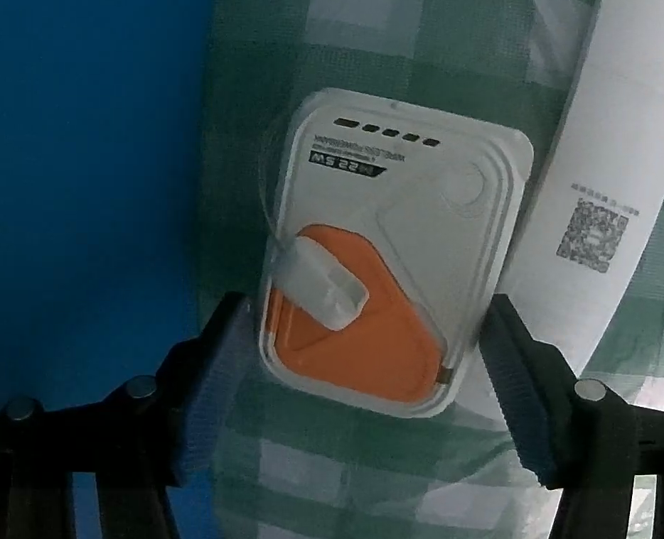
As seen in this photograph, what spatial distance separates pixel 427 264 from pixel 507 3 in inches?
2.66

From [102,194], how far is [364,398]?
3.36 inches

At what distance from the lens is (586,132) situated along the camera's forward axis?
0.09m

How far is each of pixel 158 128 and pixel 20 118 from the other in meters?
0.05

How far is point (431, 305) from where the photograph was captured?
0.341 feet

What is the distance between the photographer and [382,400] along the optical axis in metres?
0.11

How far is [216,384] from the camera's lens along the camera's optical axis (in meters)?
0.09

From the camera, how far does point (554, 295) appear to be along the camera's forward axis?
0.348 feet

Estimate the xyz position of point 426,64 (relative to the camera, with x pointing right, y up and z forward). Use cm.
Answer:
(2.3, 4.9, 9.6)

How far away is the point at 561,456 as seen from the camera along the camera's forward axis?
0.205ft

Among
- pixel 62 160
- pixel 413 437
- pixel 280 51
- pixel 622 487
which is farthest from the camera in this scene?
pixel 413 437

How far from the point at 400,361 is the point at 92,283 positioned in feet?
0.27

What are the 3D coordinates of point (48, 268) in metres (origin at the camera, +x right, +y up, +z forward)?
(-0.066, -0.003, 0.087)

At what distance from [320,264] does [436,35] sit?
6.2cm

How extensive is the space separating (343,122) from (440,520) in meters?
0.13

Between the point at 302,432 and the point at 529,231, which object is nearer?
the point at 529,231

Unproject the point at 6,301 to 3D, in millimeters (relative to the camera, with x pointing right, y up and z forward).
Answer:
(-70, -10, 75)

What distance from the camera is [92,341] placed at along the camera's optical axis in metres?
0.11

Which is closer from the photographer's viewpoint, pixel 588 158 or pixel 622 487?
pixel 622 487

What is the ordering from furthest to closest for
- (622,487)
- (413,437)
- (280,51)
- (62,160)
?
(413,437) > (280,51) > (62,160) > (622,487)

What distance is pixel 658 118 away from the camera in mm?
84

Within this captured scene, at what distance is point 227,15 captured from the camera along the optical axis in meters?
0.11

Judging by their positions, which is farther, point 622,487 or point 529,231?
point 529,231
